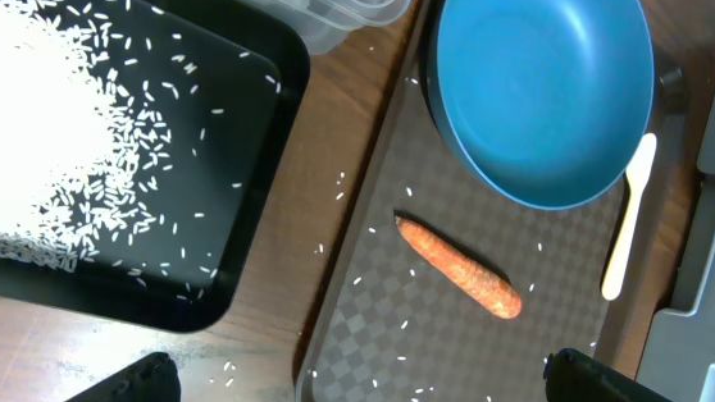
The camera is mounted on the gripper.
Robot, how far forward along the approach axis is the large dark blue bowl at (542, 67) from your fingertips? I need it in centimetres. 30.3 cm
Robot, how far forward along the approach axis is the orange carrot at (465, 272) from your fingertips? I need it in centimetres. 20.7 cm
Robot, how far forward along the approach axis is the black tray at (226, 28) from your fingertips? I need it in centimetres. 21.0 cm
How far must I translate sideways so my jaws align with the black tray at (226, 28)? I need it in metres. Left by 0.081 m
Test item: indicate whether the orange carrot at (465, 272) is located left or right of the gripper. Right
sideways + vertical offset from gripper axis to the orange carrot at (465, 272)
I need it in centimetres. Right by 8.4 cm, down by 10.4 cm
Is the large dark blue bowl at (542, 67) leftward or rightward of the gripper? Right
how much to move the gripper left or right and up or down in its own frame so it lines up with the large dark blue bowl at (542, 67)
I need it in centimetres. Right by 15.5 cm, up by 3.9 cm
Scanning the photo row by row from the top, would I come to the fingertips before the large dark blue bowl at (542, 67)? No
